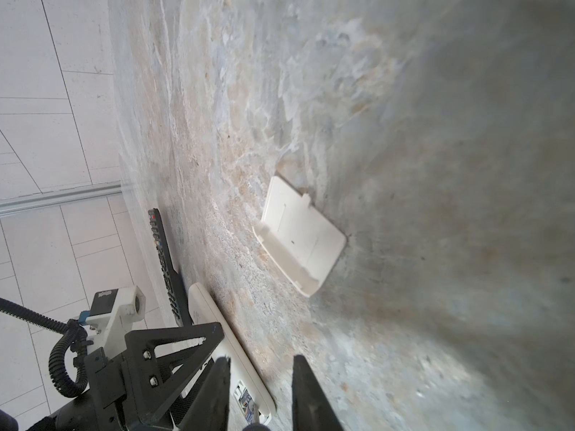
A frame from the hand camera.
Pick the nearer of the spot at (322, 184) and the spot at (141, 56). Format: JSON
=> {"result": "spot at (322, 184)"}
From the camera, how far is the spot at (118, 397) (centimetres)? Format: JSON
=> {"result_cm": 15.1}
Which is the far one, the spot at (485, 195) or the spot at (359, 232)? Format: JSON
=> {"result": "spot at (359, 232)"}
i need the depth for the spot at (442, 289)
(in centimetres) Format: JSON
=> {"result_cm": 7.9}
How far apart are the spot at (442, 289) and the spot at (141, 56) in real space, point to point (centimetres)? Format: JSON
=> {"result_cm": 31.8}
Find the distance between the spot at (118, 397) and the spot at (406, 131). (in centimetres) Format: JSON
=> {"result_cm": 22.4}
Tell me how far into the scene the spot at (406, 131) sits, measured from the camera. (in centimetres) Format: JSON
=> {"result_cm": 7.7}
